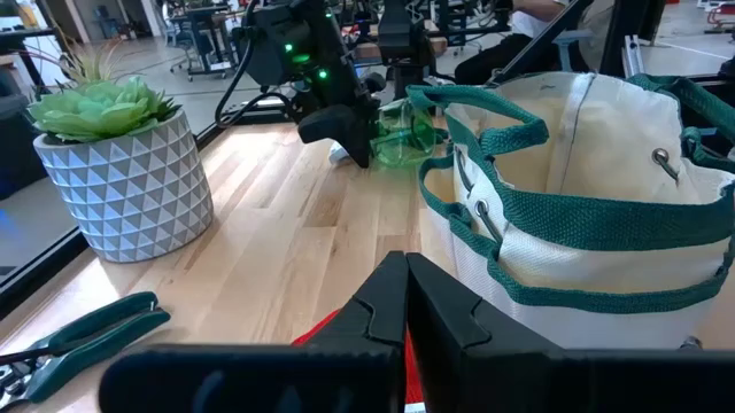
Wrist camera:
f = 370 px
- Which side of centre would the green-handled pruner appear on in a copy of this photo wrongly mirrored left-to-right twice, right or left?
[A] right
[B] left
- [B] left
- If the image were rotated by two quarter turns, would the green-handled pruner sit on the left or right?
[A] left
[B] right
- [B] right
